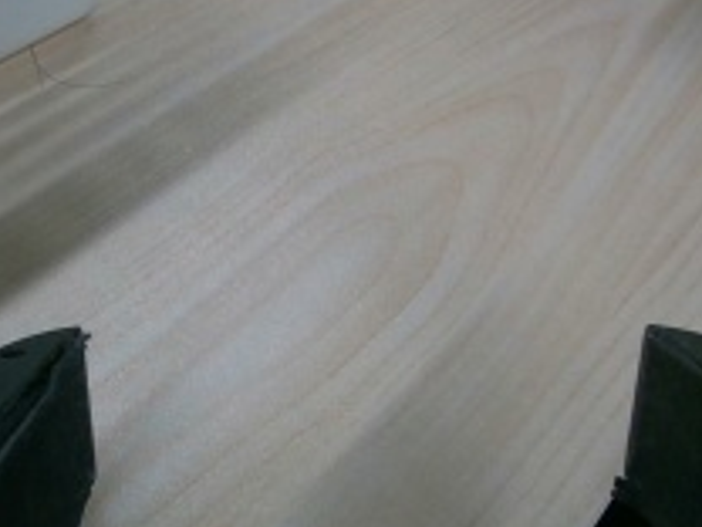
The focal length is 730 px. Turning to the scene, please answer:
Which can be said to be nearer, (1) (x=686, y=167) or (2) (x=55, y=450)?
(2) (x=55, y=450)

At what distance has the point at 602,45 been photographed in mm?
197

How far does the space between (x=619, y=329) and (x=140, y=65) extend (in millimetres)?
109

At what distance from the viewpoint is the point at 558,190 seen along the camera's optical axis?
0.162 m

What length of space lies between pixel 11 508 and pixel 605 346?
11.0 cm

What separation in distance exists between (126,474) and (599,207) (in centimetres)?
11.3

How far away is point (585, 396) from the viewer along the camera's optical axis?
0.133 meters

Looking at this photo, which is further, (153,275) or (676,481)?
(153,275)

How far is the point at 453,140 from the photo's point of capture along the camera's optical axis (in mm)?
161

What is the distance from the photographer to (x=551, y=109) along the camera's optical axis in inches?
6.94

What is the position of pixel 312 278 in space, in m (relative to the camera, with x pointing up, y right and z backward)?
(-0.003, -0.007, -0.131)

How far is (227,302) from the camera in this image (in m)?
0.124

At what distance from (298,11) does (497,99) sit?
0.164 ft

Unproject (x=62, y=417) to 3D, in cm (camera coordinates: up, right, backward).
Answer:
(-1.7, -3.2, -7.8)

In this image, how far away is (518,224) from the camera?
0.502 ft

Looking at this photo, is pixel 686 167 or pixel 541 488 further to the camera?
pixel 686 167

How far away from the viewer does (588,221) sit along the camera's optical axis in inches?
6.26

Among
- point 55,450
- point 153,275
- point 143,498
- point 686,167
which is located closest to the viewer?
point 55,450

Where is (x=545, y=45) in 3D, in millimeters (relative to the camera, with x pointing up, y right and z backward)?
(54, 48, -190)

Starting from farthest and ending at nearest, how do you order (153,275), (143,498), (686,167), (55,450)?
(686,167) → (153,275) → (143,498) → (55,450)

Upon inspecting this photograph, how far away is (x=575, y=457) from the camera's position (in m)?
0.125

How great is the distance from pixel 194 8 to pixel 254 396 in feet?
0.305
